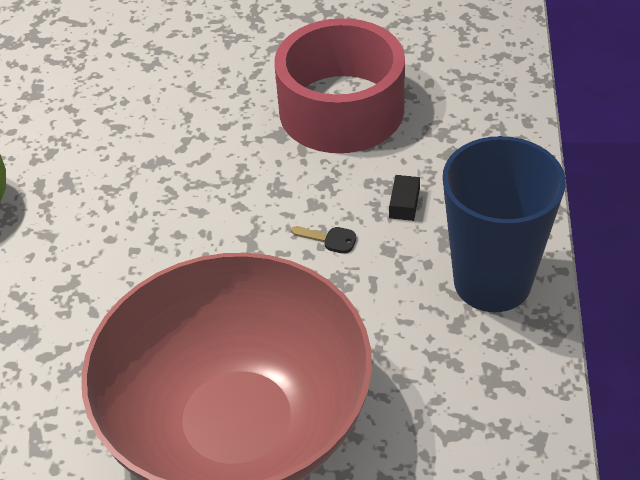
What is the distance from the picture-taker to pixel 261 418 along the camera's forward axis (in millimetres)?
648

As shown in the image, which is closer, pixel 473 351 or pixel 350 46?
pixel 473 351

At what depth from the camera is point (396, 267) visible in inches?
28.50

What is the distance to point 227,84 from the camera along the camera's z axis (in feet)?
2.794

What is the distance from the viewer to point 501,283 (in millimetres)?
669

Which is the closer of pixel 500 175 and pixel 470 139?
pixel 500 175

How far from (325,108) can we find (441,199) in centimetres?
10.0

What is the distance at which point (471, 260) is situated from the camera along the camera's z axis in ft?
2.166

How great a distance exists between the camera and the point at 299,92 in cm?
76.9

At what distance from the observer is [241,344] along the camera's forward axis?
0.677 metres

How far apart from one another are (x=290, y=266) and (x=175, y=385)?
0.099m

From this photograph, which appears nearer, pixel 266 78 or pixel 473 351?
pixel 473 351

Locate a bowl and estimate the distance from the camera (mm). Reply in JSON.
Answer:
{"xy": [227, 371], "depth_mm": 671}

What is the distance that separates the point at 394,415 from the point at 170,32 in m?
0.399

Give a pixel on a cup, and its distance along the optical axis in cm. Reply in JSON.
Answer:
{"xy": [499, 192], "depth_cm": 69.0}

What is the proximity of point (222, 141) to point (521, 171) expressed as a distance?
237 millimetres

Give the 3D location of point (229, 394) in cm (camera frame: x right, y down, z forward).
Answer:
(-5.3, 9.1, 66.0)

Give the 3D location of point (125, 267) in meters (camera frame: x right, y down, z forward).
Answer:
(-0.127, 0.018, 0.734)

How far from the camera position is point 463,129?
80.7 centimetres
